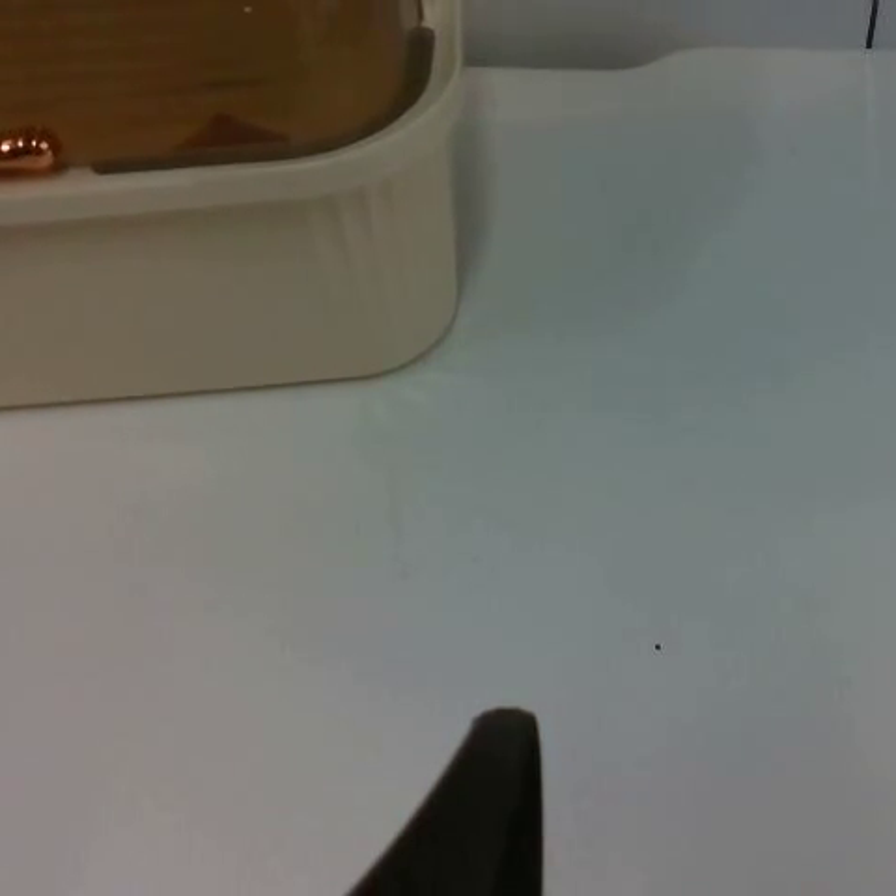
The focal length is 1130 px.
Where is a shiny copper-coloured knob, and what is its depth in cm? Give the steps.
Pixel: (25, 150)
Opposite edges: (27, 127), (29, 174)
Apparent span = √((29 − 27)² + (174 − 127)²) = 47 px
Physical span ≈ 1.7 cm
Distance = focal length × physical span ÷ apparent span = 1130 × 1.7 ÷ 47 = 40.9 cm
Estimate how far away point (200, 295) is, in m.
0.482
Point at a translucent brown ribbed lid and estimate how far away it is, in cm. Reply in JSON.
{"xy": [137, 83], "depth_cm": 42.7}
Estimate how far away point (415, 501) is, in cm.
51.1
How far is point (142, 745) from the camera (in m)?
0.440
